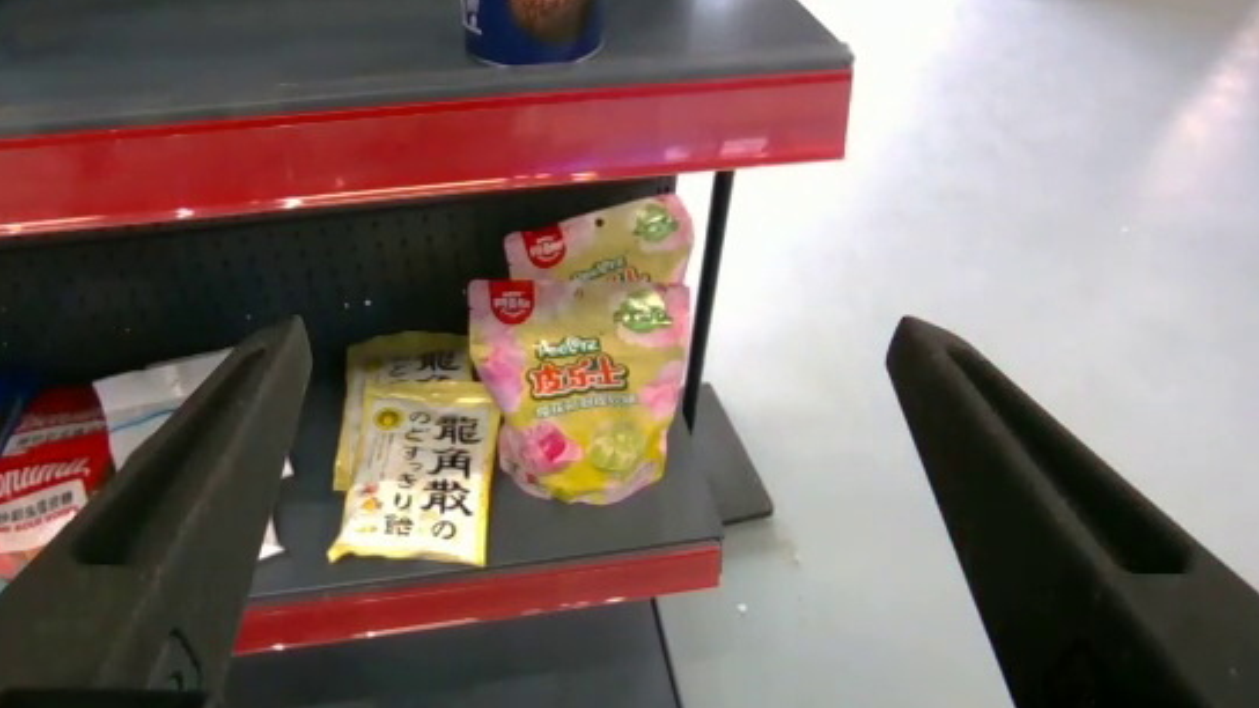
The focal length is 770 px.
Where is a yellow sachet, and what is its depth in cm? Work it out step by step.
Position in the image: (429, 424)
Edge pixels: (359, 466), (491, 481)
Span in pixels = √((491 - 359)² + (481 - 466)²) = 133 px
Physical span ≈ 11.8 cm
Depth = focal length · physical span / span in pixels = 770 · 11.8 / 133 = 68.3 cm
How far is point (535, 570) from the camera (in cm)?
65.0
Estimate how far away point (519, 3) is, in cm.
32.5
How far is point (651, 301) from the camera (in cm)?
58.8
